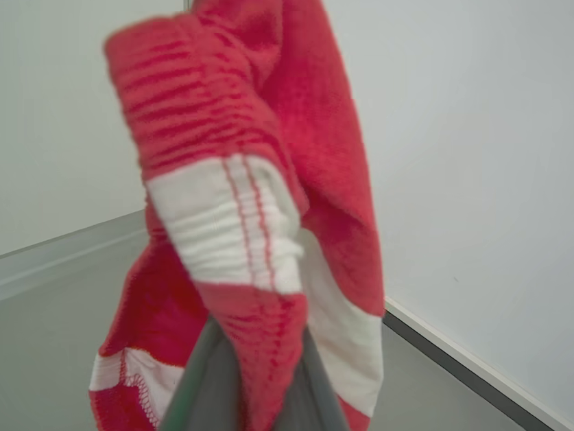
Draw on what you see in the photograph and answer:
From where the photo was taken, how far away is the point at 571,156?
427 millimetres

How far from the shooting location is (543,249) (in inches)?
18.20

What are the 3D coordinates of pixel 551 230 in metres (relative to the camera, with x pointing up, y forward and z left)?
(-0.020, 0.453, -0.347)

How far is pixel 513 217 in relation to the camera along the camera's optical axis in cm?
47.6

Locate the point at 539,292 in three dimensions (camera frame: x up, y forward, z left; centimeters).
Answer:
(-10.7, 47.2, -35.1)

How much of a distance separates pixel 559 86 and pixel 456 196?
0.175 m

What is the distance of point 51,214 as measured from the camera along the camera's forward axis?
62.2 cm

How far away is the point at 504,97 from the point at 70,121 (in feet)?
2.312

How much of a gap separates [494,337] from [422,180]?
10.42 inches

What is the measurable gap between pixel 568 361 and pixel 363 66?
521mm

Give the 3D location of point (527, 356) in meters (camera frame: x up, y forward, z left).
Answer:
(-0.206, 0.484, -0.350)

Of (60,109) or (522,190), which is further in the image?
(60,109)

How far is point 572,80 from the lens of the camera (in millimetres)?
414

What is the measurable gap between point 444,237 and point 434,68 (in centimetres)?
25.0

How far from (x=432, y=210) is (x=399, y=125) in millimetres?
142

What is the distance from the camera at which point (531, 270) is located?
474 mm

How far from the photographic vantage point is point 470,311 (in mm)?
526

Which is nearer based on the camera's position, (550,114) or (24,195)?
(550,114)

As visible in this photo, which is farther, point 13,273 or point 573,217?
point 13,273

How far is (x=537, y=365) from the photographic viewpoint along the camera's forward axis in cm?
47.7

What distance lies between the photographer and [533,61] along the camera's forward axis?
43.4cm
